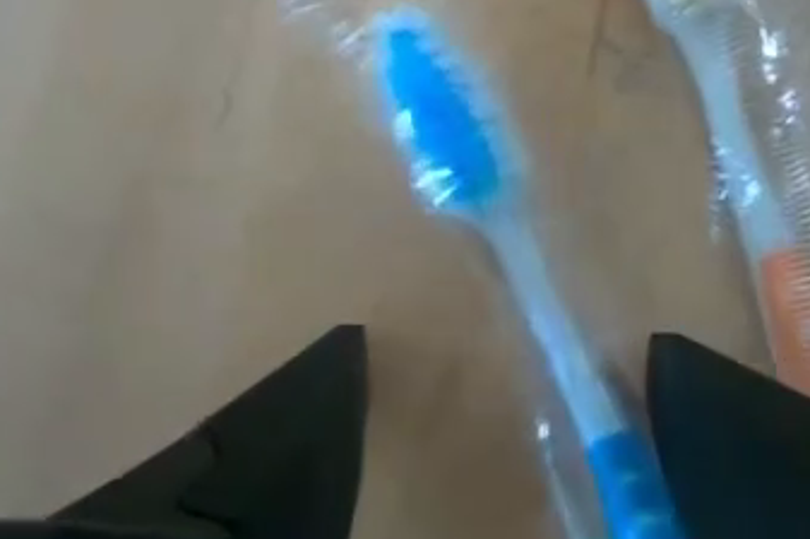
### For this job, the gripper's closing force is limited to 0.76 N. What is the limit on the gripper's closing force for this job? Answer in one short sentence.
The closing force is limited to 0.76 N.

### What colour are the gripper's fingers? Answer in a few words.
Black

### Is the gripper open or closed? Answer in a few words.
It is open

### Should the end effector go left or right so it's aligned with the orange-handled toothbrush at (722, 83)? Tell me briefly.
Right for the orange-handled toothbrush at (722, 83).

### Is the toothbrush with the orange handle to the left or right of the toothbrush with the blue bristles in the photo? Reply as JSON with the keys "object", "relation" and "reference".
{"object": "toothbrush with the orange handle", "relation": "right of", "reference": "toothbrush with the blue bristles"}

